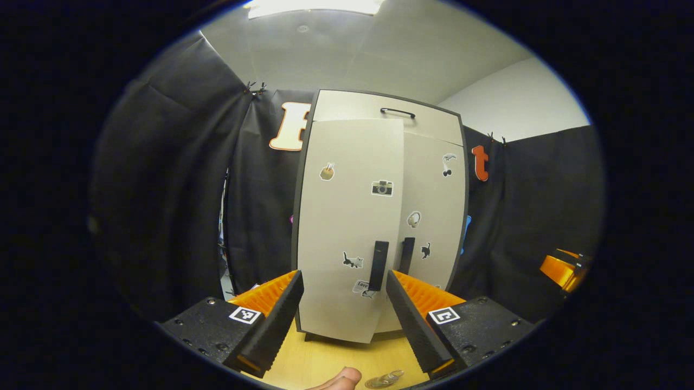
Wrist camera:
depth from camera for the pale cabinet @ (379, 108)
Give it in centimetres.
45.4 cm

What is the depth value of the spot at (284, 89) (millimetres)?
740 mm

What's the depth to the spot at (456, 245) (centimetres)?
43.2 cm

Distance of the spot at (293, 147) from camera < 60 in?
yes

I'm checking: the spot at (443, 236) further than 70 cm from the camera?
no

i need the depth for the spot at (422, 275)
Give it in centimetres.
41.9 cm

